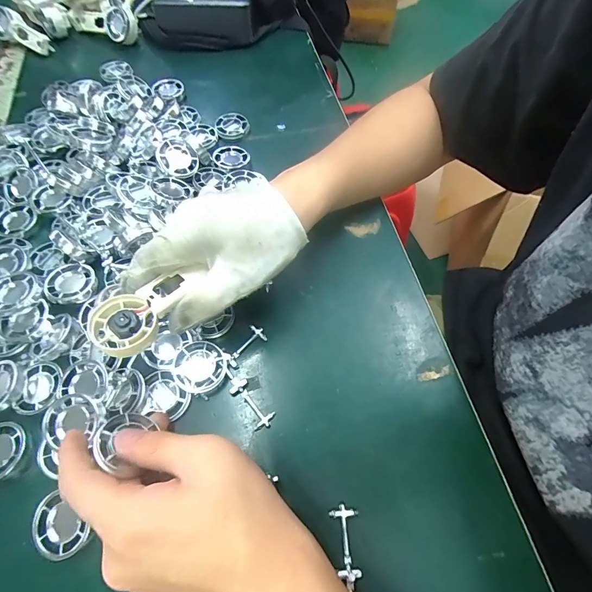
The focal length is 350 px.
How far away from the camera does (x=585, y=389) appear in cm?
26.0

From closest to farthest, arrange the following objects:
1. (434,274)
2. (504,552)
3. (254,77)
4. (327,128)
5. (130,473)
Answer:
1. (130,473)
2. (504,552)
3. (327,128)
4. (254,77)
5. (434,274)

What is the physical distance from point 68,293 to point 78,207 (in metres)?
0.104

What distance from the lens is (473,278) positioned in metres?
0.447

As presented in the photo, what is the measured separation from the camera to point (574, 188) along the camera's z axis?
10.48 inches

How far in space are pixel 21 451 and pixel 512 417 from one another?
37.9 cm

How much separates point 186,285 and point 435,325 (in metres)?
0.204

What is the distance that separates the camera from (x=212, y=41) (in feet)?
1.622

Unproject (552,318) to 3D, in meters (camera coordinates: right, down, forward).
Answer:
(0.191, 0.017, 0.262)

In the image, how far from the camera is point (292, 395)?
269mm

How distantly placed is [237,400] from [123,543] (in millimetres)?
117

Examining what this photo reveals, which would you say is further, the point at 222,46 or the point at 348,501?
the point at 222,46

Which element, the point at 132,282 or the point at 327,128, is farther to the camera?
the point at 327,128

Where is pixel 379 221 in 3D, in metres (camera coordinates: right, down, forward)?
(0.083, -0.074, 0.351)

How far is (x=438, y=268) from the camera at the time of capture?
1.250 meters

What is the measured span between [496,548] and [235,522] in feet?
0.577

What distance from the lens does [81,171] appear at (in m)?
0.332

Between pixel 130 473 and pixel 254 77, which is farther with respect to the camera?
pixel 254 77

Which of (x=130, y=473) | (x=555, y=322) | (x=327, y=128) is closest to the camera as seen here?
(x=130, y=473)

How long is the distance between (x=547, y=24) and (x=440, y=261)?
1.060 metres

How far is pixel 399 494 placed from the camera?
0.797 feet

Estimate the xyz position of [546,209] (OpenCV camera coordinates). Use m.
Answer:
(0.214, -0.074, 0.301)

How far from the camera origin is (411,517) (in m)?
0.237
